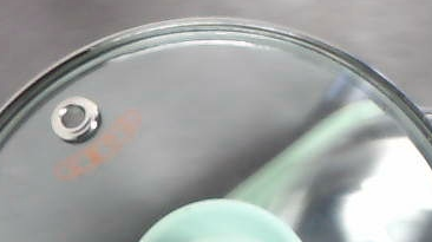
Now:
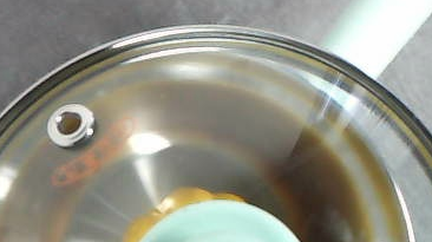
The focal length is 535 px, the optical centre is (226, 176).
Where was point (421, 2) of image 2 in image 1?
out of view
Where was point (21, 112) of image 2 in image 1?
moved
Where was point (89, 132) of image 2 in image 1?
moved
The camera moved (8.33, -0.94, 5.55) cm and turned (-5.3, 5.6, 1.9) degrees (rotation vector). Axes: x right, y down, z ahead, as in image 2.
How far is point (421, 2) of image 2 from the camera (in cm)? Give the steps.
In image 1: out of view, so can't triangulate
Depth by eye ≈ 22.6 cm
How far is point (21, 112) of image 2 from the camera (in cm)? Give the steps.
In image 1: it moved, so can't triangulate
Depth by eye ≈ 15.1 cm
